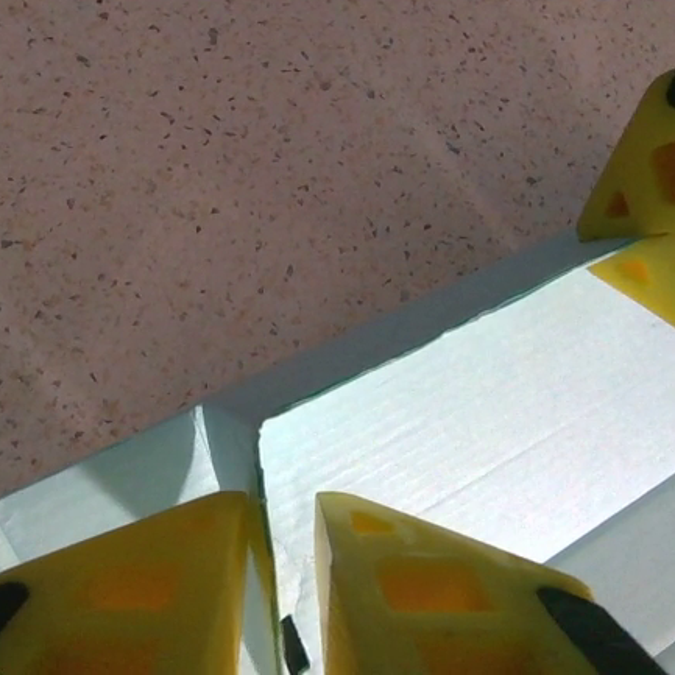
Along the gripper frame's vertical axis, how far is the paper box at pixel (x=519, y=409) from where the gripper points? down: 2.8 cm
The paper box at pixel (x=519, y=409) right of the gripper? yes
